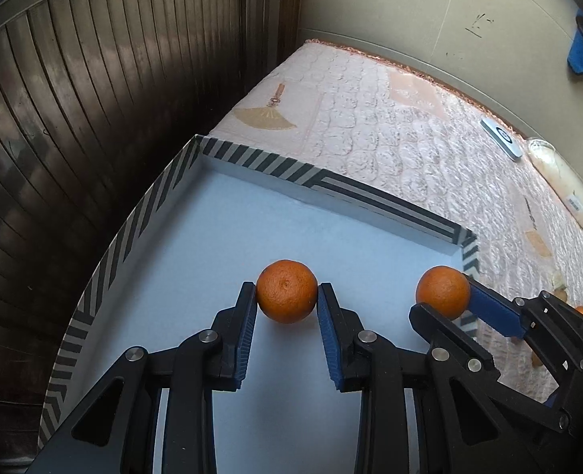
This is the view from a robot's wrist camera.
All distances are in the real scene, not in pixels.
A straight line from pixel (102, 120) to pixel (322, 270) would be 0.27 meters long.
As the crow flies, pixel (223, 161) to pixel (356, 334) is 0.15 meters.
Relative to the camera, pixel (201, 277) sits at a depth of 0.15 meters.
